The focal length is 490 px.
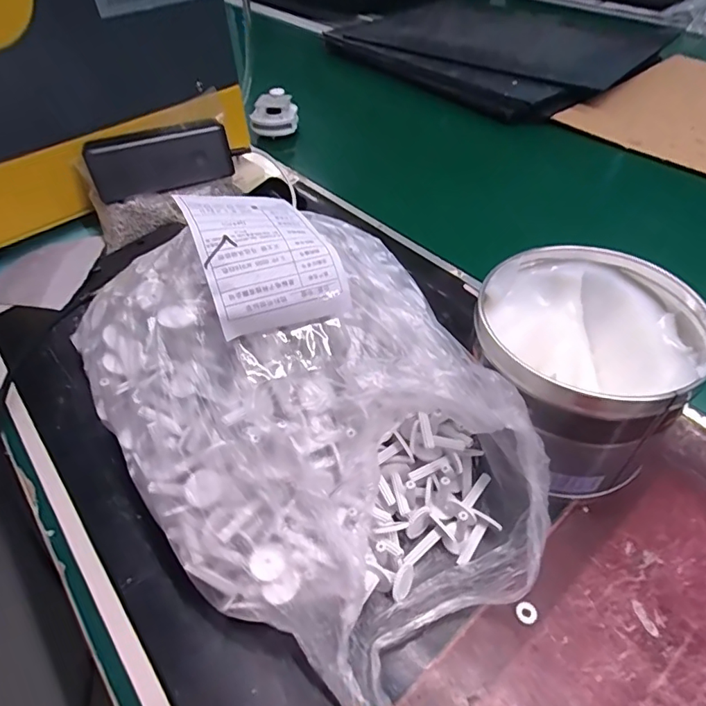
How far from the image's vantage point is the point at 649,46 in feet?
2.755

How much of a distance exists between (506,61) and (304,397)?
74.3cm

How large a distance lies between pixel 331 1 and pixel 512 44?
0.461 meters

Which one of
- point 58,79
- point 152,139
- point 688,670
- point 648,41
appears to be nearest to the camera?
point 688,670

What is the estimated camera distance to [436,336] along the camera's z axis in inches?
10.92

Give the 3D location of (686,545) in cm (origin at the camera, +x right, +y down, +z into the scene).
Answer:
(19.6, 11.3, 28.8)

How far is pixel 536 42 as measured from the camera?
0.827m

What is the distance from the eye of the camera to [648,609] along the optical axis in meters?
0.264

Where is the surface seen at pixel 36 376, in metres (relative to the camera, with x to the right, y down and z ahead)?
(-0.248, 0.019, 0.384)

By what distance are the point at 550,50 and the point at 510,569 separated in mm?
855

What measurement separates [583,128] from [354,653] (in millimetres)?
701

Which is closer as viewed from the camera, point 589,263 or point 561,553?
point 561,553

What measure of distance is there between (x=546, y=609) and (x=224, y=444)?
7.70 inches

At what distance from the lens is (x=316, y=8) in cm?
107.0

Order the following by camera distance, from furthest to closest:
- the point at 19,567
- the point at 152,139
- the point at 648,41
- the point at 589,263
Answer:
the point at 19,567 > the point at 648,41 > the point at 152,139 > the point at 589,263

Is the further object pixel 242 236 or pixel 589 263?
pixel 589 263

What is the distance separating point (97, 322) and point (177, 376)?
94 millimetres

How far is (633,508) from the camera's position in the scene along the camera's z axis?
30.3cm

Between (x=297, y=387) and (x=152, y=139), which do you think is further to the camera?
(x=152, y=139)

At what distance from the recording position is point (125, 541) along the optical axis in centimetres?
30.1

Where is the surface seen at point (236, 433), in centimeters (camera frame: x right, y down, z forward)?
(-6.0, 4.1, 25.2)

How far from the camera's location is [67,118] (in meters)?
0.620

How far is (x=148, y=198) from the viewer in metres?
0.464
